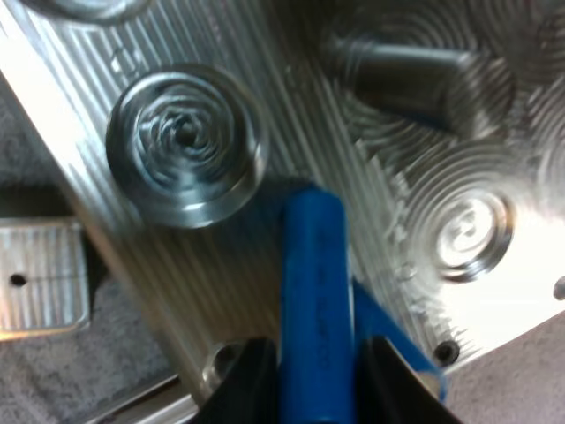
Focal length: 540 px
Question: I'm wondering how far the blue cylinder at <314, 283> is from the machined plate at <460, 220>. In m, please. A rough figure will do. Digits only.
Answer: 0.07

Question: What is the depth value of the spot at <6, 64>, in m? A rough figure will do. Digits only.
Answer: 0.12

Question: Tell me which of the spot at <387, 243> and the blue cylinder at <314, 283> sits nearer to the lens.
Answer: blue cylinder at <314, 283>

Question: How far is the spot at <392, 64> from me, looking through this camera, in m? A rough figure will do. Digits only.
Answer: 0.13

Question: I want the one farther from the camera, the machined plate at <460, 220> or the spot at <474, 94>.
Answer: machined plate at <460, 220>

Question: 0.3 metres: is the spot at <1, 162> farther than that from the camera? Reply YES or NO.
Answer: NO.

